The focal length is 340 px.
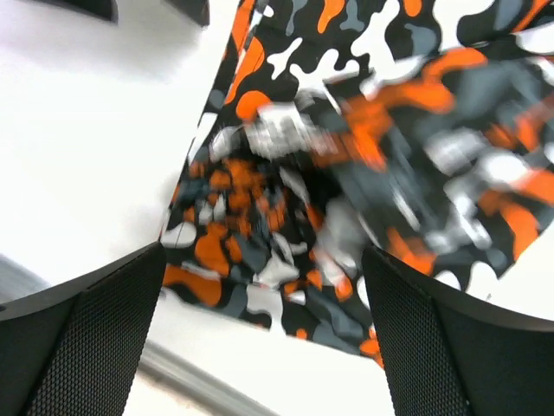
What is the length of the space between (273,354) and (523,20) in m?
0.307

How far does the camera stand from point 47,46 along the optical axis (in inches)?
8.24

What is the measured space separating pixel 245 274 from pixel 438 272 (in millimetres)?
132

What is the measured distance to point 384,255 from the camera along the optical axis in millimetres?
128

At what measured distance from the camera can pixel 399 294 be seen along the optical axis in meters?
0.106

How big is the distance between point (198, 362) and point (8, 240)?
0.564 ft

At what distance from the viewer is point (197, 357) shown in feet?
0.922

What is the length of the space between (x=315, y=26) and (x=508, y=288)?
0.268 meters

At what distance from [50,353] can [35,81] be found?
0.210m

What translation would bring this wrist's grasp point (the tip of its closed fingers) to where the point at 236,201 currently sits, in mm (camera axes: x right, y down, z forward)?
(-23, -24, 83)

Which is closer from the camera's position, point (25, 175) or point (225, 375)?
point (25, 175)

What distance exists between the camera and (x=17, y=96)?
0.707 feet

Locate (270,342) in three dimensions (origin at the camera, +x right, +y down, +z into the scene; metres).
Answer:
(-0.008, 0.110, 0.283)

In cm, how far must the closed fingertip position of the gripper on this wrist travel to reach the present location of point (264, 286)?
10.0

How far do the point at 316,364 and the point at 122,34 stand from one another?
291 millimetres

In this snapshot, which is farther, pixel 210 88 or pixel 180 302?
pixel 180 302

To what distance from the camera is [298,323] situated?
0.268 m

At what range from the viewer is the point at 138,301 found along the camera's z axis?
120mm

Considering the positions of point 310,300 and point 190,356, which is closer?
point 310,300

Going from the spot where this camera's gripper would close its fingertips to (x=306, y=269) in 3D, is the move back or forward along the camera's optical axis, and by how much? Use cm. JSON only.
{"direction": "forward", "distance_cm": 8.7}

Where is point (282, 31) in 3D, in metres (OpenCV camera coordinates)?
(0.002, -0.118, 0.219)

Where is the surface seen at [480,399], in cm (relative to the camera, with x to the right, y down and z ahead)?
(4.0, 3.8, 6.7)

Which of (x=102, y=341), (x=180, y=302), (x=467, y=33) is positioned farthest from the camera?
(x=180, y=302)

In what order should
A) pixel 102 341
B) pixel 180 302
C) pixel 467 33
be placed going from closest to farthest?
1. pixel 102 341
2. pixel 467 33
3. pixel 180 302

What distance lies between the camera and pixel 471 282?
0.743 feet

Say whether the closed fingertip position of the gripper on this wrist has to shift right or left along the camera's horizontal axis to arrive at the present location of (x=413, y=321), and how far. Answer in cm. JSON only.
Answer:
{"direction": "right", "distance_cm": 4.4}

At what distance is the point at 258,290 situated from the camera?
26.4 centimetres
